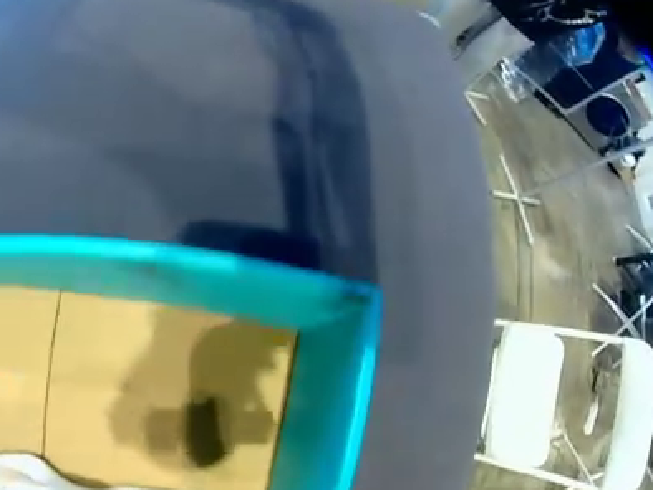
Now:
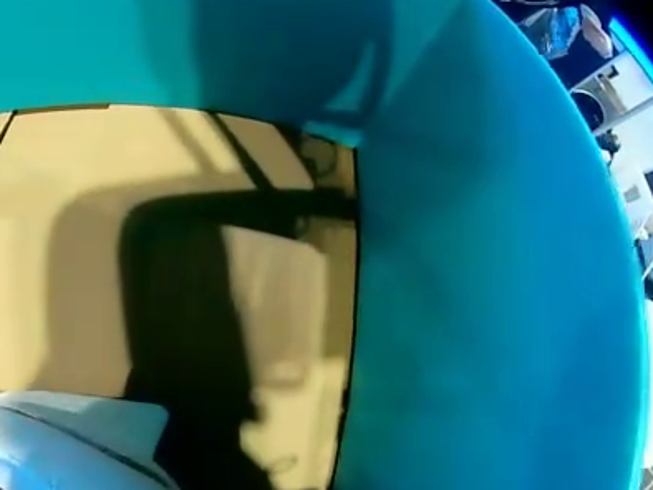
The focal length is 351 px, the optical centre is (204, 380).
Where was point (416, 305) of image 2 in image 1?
[289, 475]
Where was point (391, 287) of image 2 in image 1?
[288, 454]
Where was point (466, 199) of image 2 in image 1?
[311, 448]
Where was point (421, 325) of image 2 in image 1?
[288, 487]
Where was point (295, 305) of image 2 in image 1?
[241, 448]
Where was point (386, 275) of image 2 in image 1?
[288, 445]
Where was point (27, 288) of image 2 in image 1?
[97, 433]
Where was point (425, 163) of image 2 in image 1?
[311, 401]
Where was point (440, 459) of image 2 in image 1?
out of view
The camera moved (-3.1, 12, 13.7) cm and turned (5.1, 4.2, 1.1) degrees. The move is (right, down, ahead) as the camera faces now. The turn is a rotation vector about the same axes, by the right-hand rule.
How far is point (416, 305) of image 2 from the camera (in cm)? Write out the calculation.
Match in image 1: (289, 475)
Lens distortion: too large to triangulate
Depth ≈ 11.0 cm
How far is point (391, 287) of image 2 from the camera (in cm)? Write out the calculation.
Match in image 1: (288, 454)
Lens distortion: too large to triangulate
Depth ≈ 12.9 cm
